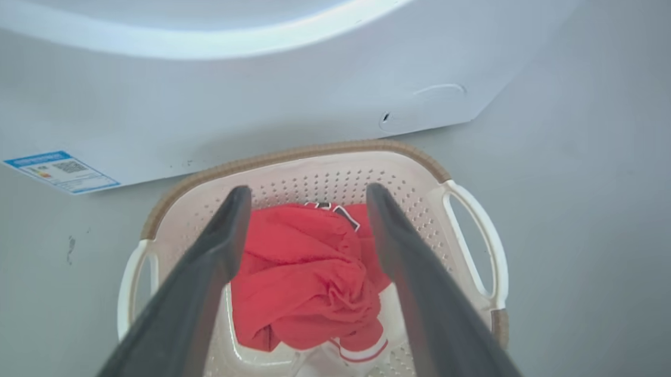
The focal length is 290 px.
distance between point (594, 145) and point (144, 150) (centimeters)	69.2
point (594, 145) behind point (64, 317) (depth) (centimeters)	14.5
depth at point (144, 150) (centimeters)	33.4
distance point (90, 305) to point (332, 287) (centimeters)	34.6
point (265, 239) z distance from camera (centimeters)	32.4
